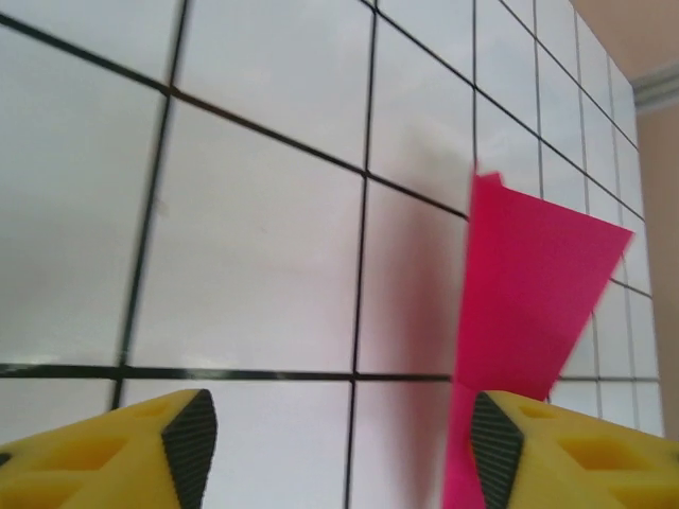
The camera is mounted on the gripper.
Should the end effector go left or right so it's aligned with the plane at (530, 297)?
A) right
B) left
A)
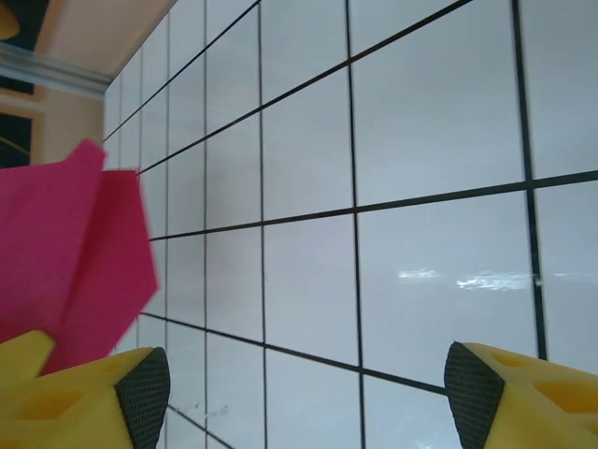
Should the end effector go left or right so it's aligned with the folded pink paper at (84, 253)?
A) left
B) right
A)
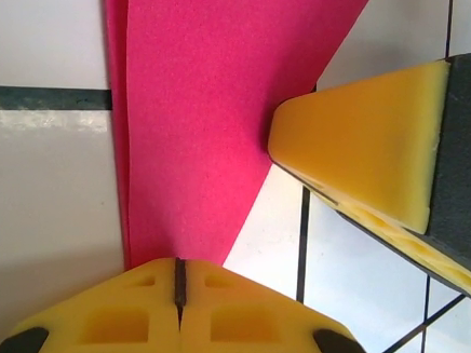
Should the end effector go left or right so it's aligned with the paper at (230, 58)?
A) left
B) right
B)
